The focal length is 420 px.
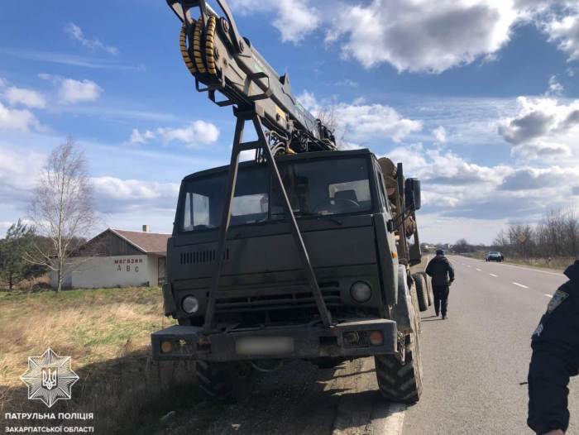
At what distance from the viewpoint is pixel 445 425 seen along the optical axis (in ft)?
12.6

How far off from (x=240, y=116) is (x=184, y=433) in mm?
3048

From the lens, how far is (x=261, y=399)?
4918mm

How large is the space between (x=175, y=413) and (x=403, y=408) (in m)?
2.39

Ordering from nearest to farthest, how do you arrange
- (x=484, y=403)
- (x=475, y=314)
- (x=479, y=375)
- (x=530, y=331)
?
(x=484, y=403), (x=479, y=375), (x=530, y=331), (x=475, y=314)

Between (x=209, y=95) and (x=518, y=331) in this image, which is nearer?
(x=209, y=95)

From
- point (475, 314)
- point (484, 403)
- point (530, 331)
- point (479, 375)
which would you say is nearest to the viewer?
point (484, 403)

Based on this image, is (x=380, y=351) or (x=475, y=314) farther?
(x=475, y=314)

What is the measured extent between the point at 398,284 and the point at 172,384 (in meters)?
3.09

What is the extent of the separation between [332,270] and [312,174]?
109cm

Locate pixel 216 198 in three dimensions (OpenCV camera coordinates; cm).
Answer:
(-83, -21, 477)

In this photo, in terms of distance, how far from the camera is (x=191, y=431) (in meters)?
4.02

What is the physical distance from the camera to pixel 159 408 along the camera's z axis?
181 inches

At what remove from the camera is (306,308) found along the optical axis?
13.9 ft

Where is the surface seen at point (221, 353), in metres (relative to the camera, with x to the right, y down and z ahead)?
(-0.62, 1.24, 3.85)

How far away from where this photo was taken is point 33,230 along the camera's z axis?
121ft

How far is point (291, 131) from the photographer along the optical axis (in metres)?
5.32

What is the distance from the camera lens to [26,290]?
36.9 meters

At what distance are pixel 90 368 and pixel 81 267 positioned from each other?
36.1 metres

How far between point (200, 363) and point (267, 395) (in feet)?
2.96

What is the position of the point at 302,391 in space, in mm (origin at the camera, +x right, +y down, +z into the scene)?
(152, 2065, 5012)

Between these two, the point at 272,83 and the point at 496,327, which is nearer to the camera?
the point at 272,83

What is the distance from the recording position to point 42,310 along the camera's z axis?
1612 cm
